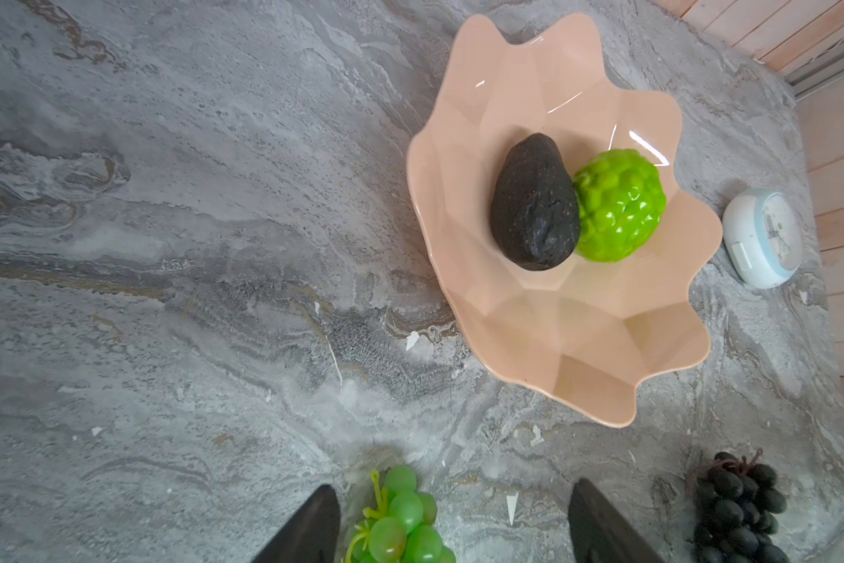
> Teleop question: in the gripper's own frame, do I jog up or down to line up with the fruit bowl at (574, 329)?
down
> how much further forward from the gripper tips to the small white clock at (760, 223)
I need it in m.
roughly 0.288 m
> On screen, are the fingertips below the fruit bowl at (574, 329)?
yes
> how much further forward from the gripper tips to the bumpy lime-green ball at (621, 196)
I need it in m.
roughly 0.155 m
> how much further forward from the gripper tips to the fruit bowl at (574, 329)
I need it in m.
roughly 0.157 m
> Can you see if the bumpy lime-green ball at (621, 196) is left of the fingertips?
no
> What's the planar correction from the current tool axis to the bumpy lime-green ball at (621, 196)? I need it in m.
0.105 m right and 0.050 m up
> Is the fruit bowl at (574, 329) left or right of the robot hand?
right
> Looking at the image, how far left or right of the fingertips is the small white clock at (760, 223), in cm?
32.1 cm right
